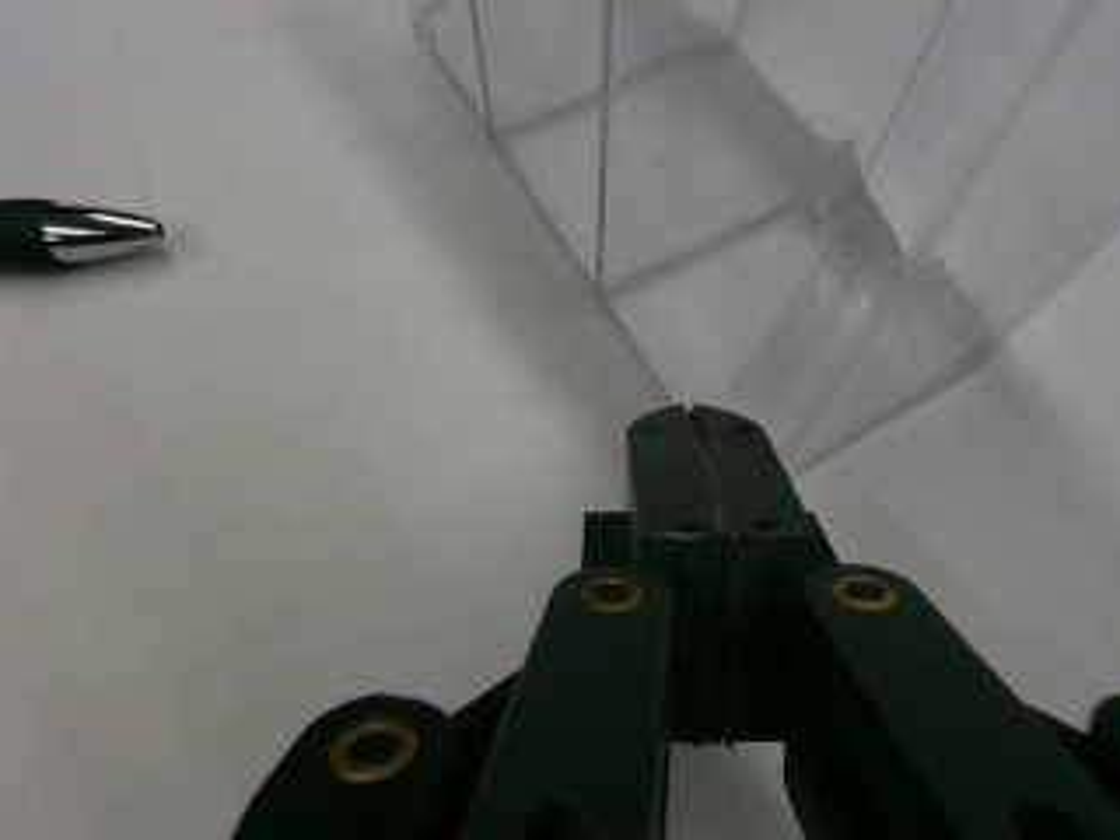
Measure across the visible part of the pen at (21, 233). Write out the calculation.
Physical size ≈ 1.1 cm
Edge pixels: (21, 200), (23, 270)
Size in the image = √((23 − 21)² + (270 − 200)²) = 70 px
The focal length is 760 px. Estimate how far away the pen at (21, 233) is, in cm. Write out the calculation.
Distance from the camera = focal length × physical size / size in the image = 760 × 1.1 / 70 = 11.9 cm
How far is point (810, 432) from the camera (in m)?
0.125
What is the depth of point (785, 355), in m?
0.131
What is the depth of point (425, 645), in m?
0.107
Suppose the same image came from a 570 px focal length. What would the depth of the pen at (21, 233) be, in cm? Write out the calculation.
Distance from the camera = focal length × physical size / size in the image = 570 × 1.1 / 70 = 9.0 cm
